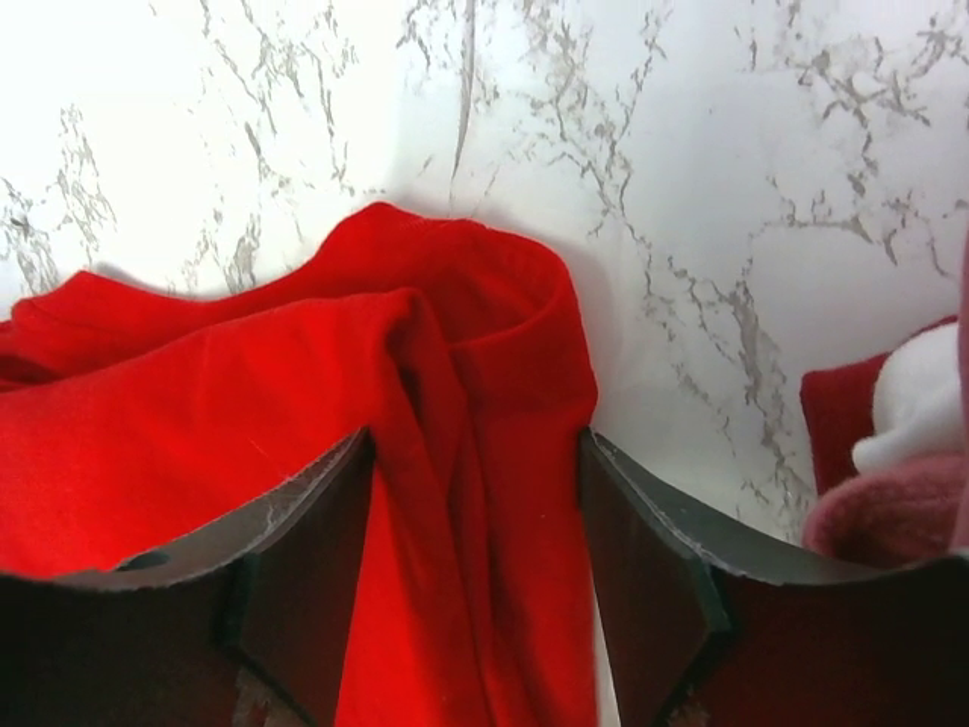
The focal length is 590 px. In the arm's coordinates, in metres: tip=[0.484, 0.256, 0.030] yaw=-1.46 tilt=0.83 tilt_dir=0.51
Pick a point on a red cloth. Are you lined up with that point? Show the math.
Red cloth: pixel (429, 332)
Where the gripper would land if it went straight down: (474, 447)
Gap right in the image ≈ -0.010 m
Gap up in the image ≈ 0.029 m
Image right, in the arm's axes = (cos(yaw), sin(yaw)) = (cos(-1.46), sin(-1.46)) = (0.111, -0.994)
Image up, in the arm's axes = (-sin(yaw), cos(yaw)) = (0.994, 0.111)
Move = gap right · image right + gap up · image up = -0.010 · (0.111, -0.994) + 0.029 · (0.994, 0.111) = (0.028, 0.013) m
Goal = tip + move = (0.484, 0.256) + (0.028, 0.013) = (0.512, 0.269) m
Distance to move = √(0.028² + 0.013²) = 0.031 m
Lined up (within 0.02 m)? 0.031 ≥ 0.02, so no
